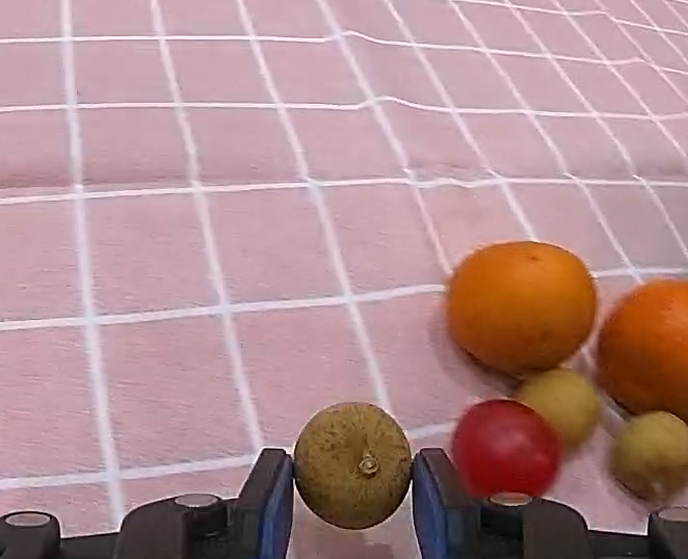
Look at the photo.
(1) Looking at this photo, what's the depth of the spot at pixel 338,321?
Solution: Estimated at 22.4 cm.
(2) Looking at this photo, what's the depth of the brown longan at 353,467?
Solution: Estimated at 13.9 cm.
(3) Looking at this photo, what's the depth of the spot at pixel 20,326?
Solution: Estimated at 19.4 cm.
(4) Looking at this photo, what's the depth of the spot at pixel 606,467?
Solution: Estimated at 21.5 cm.
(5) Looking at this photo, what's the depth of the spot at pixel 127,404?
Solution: Estimated at 18.9 cm.
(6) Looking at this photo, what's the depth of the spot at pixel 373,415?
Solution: Estimated at 14.6 cm.
